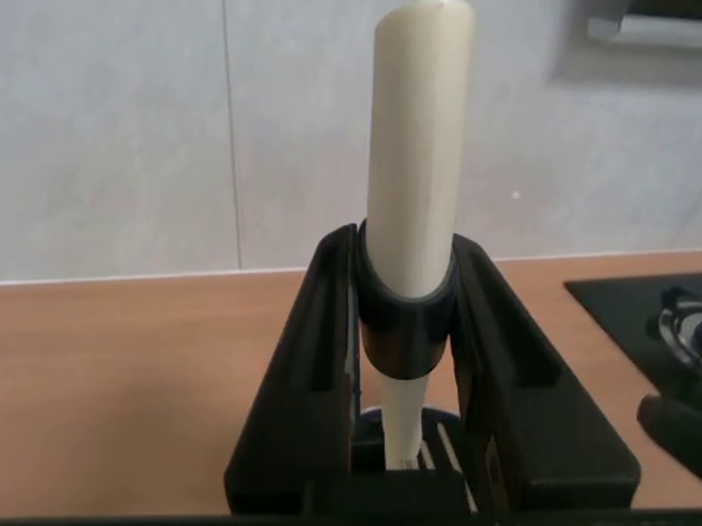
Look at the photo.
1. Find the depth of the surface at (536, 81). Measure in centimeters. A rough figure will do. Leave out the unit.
69
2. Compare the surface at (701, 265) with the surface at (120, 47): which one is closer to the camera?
surface at (120, 47)
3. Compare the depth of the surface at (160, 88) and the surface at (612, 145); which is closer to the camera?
surface at (160, 88)
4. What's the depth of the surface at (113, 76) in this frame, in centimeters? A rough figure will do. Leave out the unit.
57
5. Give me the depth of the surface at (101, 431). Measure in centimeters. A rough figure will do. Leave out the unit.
48
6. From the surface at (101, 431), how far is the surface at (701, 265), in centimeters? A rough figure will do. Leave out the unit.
110
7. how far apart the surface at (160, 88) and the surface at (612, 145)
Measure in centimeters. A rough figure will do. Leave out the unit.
70
